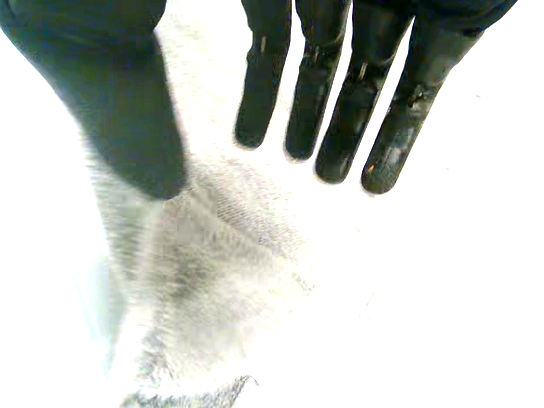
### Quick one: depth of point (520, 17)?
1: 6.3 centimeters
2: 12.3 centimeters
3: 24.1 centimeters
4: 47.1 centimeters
4: 47.1 centimeters

